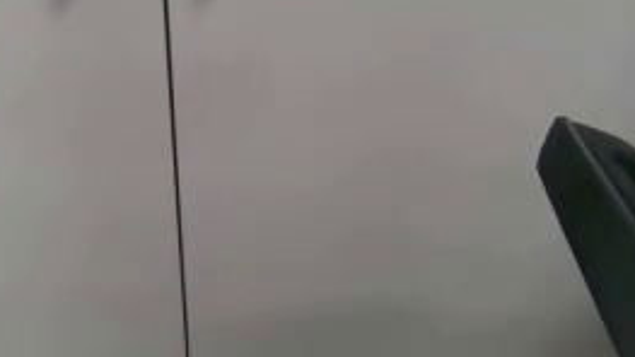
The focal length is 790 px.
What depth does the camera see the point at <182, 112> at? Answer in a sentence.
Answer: Relative to the camera, the point at <182, 112> sits at a depth of 50.3cm.
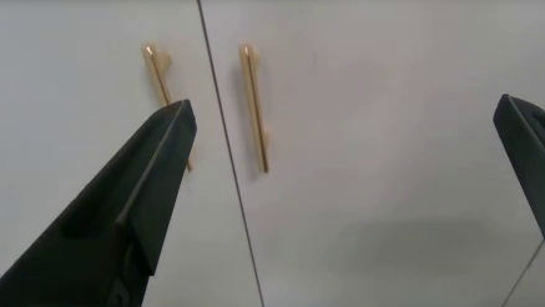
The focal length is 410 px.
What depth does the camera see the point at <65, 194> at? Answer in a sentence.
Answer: Relative to the camera, the point at <65, 194> sits at a depth of 51.2cm.
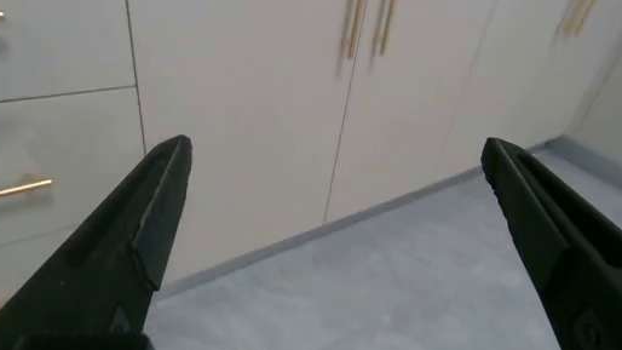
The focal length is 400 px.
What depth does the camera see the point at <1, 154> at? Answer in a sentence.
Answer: Relative to the camera, the point at <1, 154> sits at a depth of 51.2cm.
